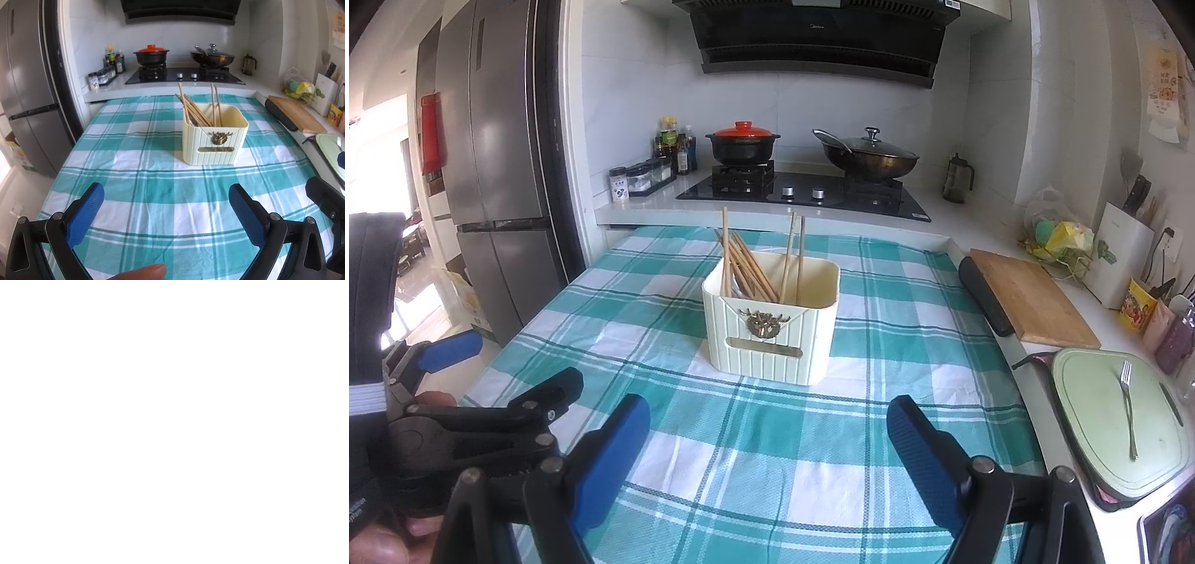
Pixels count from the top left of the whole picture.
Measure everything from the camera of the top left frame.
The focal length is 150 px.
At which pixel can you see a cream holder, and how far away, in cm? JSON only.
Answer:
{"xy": [213, 141], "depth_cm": 34.5}

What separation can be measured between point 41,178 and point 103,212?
159.8cm

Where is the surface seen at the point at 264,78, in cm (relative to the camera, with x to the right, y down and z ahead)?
(72.2, -47.4, 93.4)

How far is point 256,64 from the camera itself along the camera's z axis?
1002 mm

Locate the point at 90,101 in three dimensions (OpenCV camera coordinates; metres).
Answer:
(-0.488, -0.231, 0.774)

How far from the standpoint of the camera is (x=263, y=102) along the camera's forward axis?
0.689 m

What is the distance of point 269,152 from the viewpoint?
0.427 m

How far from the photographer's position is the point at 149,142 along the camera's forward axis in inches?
18.88

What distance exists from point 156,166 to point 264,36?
1.217 meters

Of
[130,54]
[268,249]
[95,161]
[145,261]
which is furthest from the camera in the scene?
[130,54]

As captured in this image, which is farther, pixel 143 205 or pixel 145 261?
pixel 143 205

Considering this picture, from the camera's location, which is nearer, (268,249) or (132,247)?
(268,249)

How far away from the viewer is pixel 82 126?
796 millimetres

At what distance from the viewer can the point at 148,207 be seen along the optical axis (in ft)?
0.992

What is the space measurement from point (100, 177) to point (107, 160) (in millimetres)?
67

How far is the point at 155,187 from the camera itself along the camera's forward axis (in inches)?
13.63

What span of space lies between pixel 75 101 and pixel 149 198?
0.715 metres

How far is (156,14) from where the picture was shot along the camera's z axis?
32.91 inches
